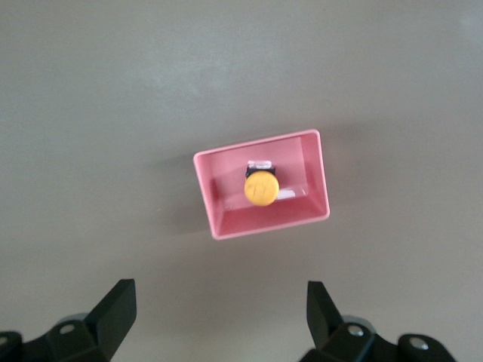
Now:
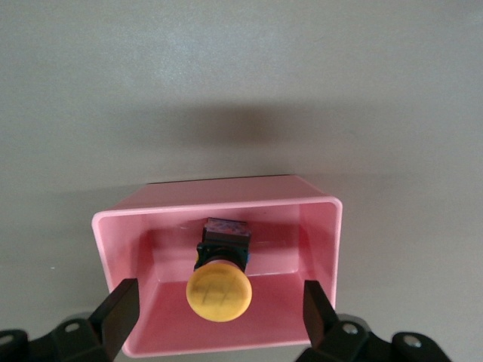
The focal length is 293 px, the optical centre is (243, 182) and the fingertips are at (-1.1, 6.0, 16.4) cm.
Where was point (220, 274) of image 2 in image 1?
[261, 176]
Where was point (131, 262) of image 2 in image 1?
[211, 193]
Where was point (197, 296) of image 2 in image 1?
[250, 191]
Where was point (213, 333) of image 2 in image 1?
[261, 225]
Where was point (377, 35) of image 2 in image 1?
[331, 43]
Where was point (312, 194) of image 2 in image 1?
[303, 132]
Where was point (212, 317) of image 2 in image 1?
[259, 202]
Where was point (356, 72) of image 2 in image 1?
[322, 66]
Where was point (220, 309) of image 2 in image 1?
[263, 196]
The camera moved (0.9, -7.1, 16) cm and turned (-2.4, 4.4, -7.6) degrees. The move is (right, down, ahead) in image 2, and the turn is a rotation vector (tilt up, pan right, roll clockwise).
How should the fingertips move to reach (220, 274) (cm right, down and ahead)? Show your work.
Match in image 1: (261, 176)
Lens distortion: small
Without the rotation = (261, 176) rotated by (2.4, -4.4, 7.6) degrees = (240, 165)
Parallax in y = 165 − 274 = -109 px
Pixels from centre = 165 − 182 = -17 px
Depth = (focal length × move down − pixels from centre × move ahead) ÷ parallax = (293 × (-7.1) − (-17) × 16) ÷ (-109) = (-2080.3 − (-272)) ÷ (-109) = -1808.3 ÷ (-109) = 16.6 cm
Right of the camera = (x − centre x) × depth ÷ focal length = (220 − 243) × 16.6 ÷ 293 = -1.3 cm
Down from the camera = (y − centre y) × depth ÷ focal length = (274 − 182) × 16.6 ÷ 293 = 5.2 cm
From the fingertips = (right, down, depth) − fingertips = (-1.3, 5.2, 16.6) − (-1.1, 6.0, 16.4) = (-0.2, -0.8, 0.2) cm
Between the fingers? yes
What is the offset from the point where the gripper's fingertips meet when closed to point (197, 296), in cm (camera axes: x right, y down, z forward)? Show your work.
Match in image 1: (250, 191)
Lens distortion: small
Without the rotation = (250, 191) rotated by (2.4, -4.4, 7.6) degrees = (227, 178)
Parallax in y = 178 − 296 = -118 px
Pixels from centre = 178 − 182 = -4 px
Depth = (focal length × move down − pixels from centre × move ahead) ÷ parallax = (293 × (-7.1) − (-4) × 16) ÷ (-118) = (-2080.3 − (-64)) ÷ (-118) = -2016.3 ÷ (-118) = 17.1 cm
Right of the camera = (x − centre x) × depth ÷ focal length = (197 − 243) × 17.1 ÷ 293 = -2.7 cm
Down from the camera = (y − centre y) × depth ÷ focal length = (296 − 182) × 17.1 ÷ 293 = 6.7 cm
From the fingertips = (right, down, depth) − fingertips = (-2.7, 6.7, 17.1) − (-1.1, 6.0, 16.4) = (-1.6, 0.7, 0.7) cm
Between the fingers? maybe
